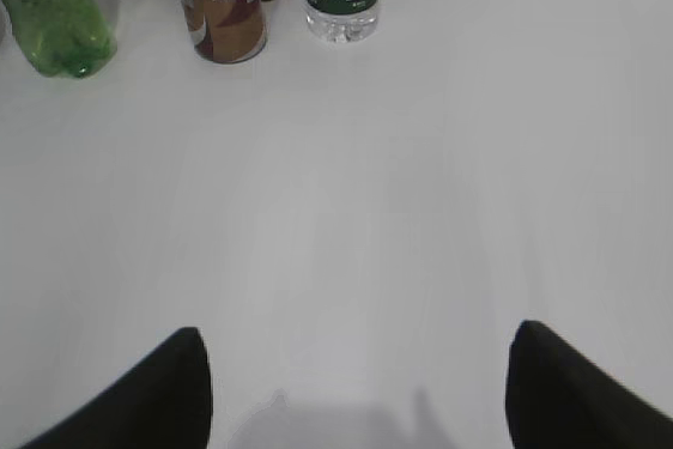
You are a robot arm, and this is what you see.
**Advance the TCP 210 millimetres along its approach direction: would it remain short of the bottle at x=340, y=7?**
Yep

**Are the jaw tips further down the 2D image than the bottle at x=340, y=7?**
Yep

